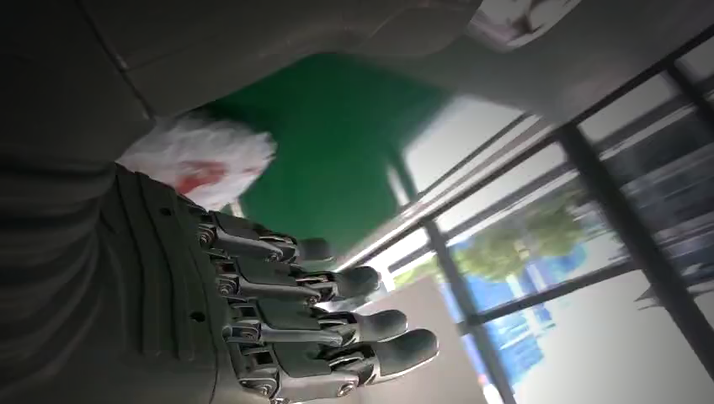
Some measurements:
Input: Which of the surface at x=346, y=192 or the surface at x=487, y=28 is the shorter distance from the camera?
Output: The surface at x=487, y=28
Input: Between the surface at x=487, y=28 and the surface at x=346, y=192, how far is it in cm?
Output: 41.8 cm
